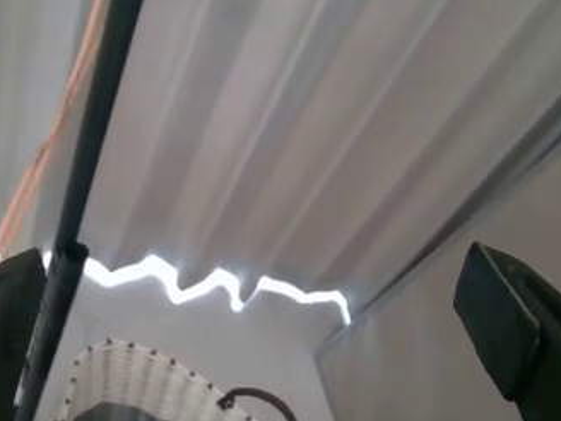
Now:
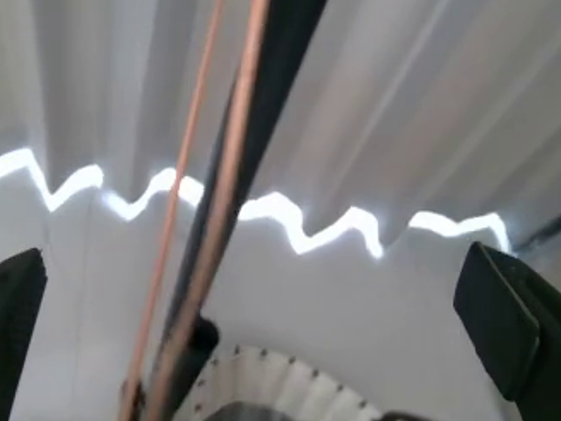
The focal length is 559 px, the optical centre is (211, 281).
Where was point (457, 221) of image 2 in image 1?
[305, 292]
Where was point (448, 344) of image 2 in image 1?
[301, 390]
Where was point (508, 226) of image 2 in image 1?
[348, 299]
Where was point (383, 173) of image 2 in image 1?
[244, 241]
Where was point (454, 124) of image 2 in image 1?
[294, 200]
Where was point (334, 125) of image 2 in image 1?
[201, 196]
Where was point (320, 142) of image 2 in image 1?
[191, 211]
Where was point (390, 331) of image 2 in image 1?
[252, 377]
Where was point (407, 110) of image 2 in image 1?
[258, 186]
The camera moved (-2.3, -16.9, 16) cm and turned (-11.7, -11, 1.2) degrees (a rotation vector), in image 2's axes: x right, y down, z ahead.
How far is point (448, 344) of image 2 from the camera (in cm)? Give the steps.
Match in image 1: (301, 390)
Lens distortion: small
Corrected for the turn = (301, 390) rotated by (11.7, 11, -1.2) degrees = (415, 274)
Shift in y = 274 - 344 = -70 px
Pixels from centre = 274 - 281 = -7 px
Depth = (focal length * move down - pixels from centre * move ahead) / shift = (559 * (-16.9) - (-7) * 16) / (-70) = (-9447.1 - (-112)) / (-70) = -9335.1 / (-70) = 133.4 cm
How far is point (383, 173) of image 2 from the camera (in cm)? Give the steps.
Match in image 1: (244, 241)
Lens distortion: small
Corrected for the turn = (244, 241) rotated by (11.7, 11, -1.2) degrees = (356, 117)
Shift in y = 117 - 173 = -56 px
Pixels from centre = 117 - 281 = -164 px
Depth = (focal length * move down - pixels from centre * move ahead) / shift = (559 * (-16.9) - (-164) * 16) / (-56) = (-9447.1 - (-2624)) / (-56) = -6823.1 / (-56) = 121.8 cm
